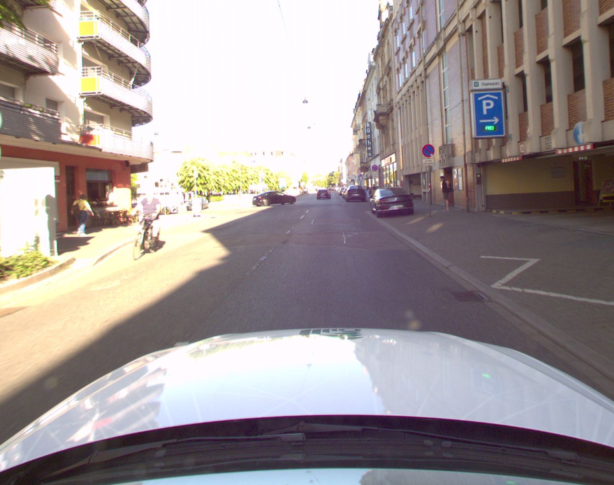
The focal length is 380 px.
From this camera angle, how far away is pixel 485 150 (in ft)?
48.1

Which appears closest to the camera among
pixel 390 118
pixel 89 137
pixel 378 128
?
pixel 89 137

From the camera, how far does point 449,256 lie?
806 centimetres

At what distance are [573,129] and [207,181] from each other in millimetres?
51453

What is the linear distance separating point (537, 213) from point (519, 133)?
10.7 feet

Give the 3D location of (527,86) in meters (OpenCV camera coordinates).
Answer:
(6.78, -4.69, 10.69)

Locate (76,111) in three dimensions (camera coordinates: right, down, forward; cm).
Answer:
(-1139, -650, 1858)

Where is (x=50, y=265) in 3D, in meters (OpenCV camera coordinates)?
(-5.65, 0.44, 8.81)

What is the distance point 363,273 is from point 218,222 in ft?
48.8

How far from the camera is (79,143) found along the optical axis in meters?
18.7

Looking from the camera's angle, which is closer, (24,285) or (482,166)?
(24,285)

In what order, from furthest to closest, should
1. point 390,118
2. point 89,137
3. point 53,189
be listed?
point 390,118
point 89,137
point 53,189

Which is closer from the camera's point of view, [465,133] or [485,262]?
[485,262]

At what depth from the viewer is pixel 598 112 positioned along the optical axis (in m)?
8.17

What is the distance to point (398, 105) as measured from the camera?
30.9 m

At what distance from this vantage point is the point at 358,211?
78.0 ft

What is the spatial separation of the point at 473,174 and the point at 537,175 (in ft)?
9.78

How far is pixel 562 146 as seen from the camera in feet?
31.4

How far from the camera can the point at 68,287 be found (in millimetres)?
7514

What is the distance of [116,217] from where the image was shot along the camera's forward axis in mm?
20042

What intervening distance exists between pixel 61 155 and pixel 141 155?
4.75 m

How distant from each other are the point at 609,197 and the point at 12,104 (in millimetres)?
22322

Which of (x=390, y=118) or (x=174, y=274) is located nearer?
(x=174, y=274)
